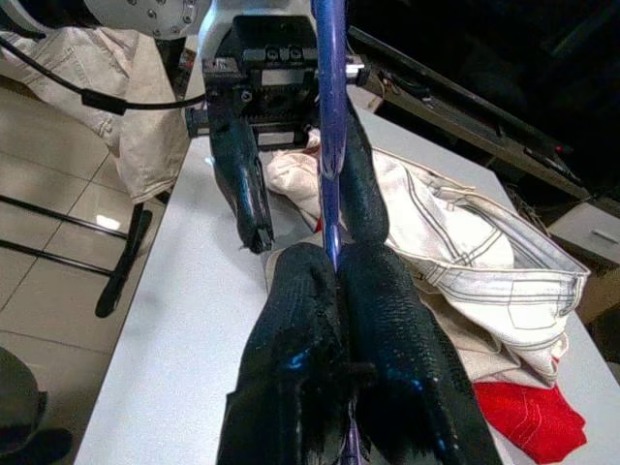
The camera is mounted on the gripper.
Q1. Hey, which is nearer the camera, point (188,335) or point (481,395)? Reply in plain English.
A1. Of point (188,335) and point (481,395), nearest the camera position is point (188,335).

Q2. Who's closer to the camera, point (477,283) or point (125,123)? Reply in plain English.
A2. Of the two, point (477,283) and point (125,123), the one nearest the camera is point (477,283).

Q3. Point (477,283) is how far from point (188,335)? Reply in plain English.
A3. The distance from point (188,335) to point (477,283) is 27.0cm.

Q4. Depth estimate for point (285,272), please. Reply in plain English.
A4. In this image, the depth of point (285,272) is roughly 8.0cm.

Q5. Is it more than 10cm from the camera to point (119,451)? True or false?
A5. True

Q6. Estimate the distance between the camera and point (405,179). Reply in plain English.
A6. From the viewpoint of this photo, point (405,179) is 41.6cm away.

Q7. What's the 3D distance point (405,179) to point (481,395)? Reply in plain English.
A7. The segment joining point (405,179) and point (481,395) has a length of 24.3cm.

